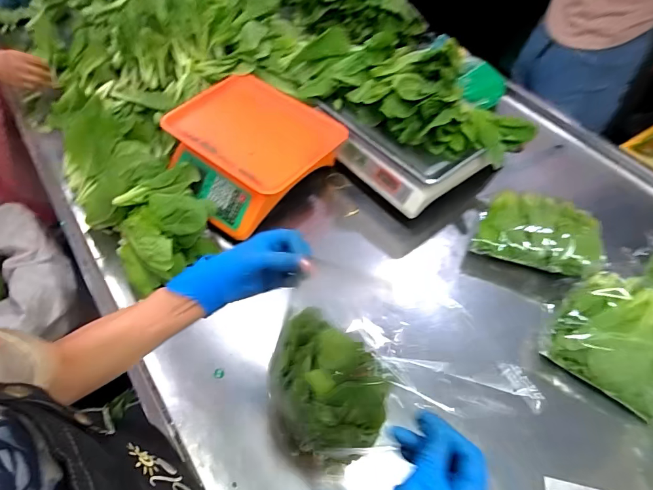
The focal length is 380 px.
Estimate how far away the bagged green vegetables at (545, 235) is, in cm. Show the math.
Edges: (477, 225), (604, 257)
Actual size: about 24.1 cm
Size in pixels = sqrt((604 - 477)^2 + (257 - 225)^2) = 131 px
Distance from the camera = focal length * actual size / size in pixels = 380 * 24.1 / 131 = 69.9 cm
